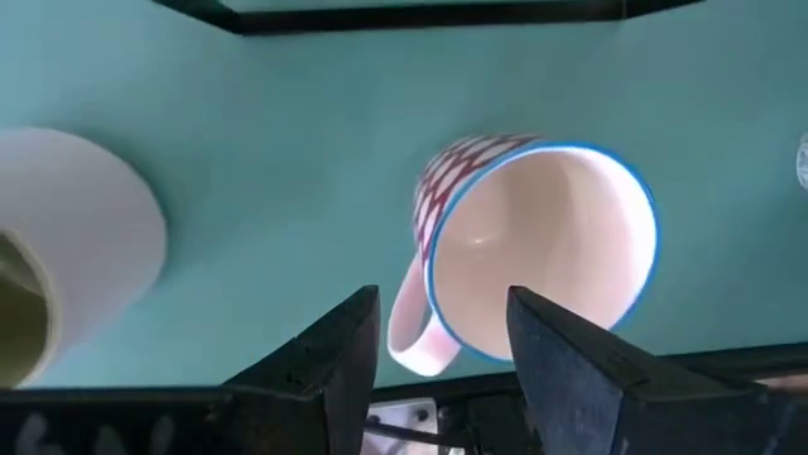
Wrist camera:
Slicing the image top to bottom at a point between the red-and-white lattice mug located at (537, 247) and the plain white mug located at (70, 254), would the red-and-white lattice mug located at (537, 247) be in the left or right half?
(A) left
(B) right

B

If the red-and-white lattice mug located at (537, 247) were in the middle of the frame, which direction, right or left, would the camera turn to put the plain white mug located at (70, 254) there instead?
(A) right
(B) left

B

